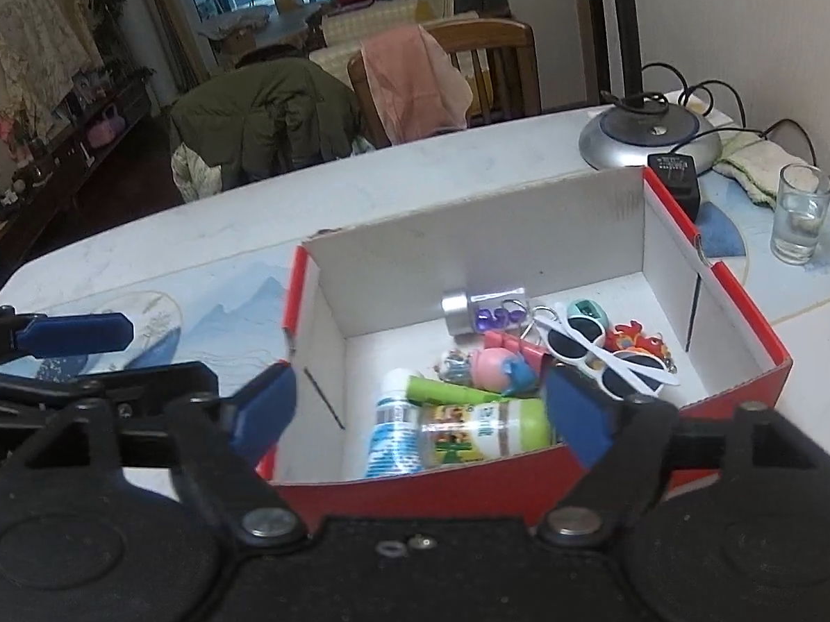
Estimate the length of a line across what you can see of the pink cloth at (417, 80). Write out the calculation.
Physical size ≈ 21.6 cm
Opposite edges: (371, 92), (457, 70)
Size in pixels = √((457 − 371)² + (92 − 70)²) = 89 px
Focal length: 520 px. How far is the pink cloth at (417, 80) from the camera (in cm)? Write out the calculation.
Distance from the camera = focal length × physical size / size in pixels = 520 × 21.6 / 89 = 126.2 cm
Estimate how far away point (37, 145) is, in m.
2.76
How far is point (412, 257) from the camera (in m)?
0.41
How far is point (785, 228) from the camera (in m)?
0.38
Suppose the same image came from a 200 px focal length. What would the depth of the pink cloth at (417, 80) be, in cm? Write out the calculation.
Distance from the camera = focal length × physical size / size in pixels = 200 × 21.6 / 89 = 48.5 cm
